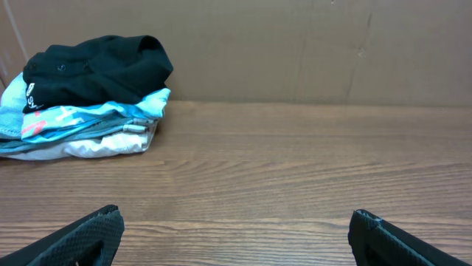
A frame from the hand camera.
Which direction and how far sideways to align the fingertips with the cloth at pixel column 119, row 143, in centimetres? Use signs: + is left. 19.1
Sideways, where's the black fabric at pixel column 113, row 69 compared to the fingertips, in centimetres? Use signs: + is left. 20.6
Along the approach vector, what's the offset from the TCP to the black fabric at pixel column 113, row 69, in centimetres? 33.5
Forward gap along the approach axis between gripper tips and the cloth at pixel column 119, row 143, in centimetres? 27.0
